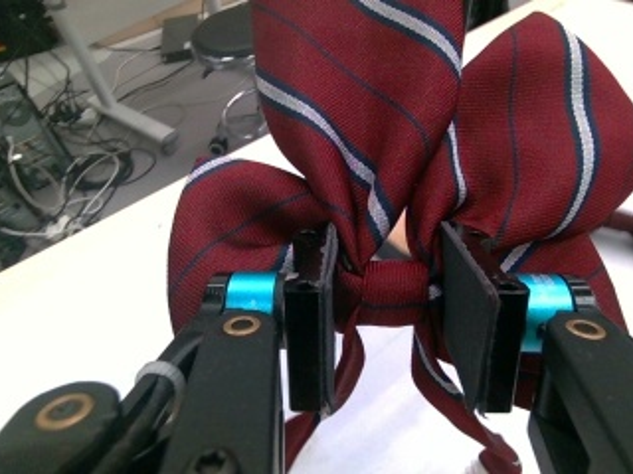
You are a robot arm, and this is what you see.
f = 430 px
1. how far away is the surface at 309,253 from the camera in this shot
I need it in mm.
86 millimeters
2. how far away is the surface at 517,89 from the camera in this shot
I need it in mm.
94 millimeters
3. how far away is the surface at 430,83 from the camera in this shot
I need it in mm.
92 millimeters
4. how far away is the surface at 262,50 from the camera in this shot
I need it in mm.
102 millimeters
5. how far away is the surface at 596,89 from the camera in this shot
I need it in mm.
92 millimeters
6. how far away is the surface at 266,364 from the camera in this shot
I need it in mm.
61 millimeters
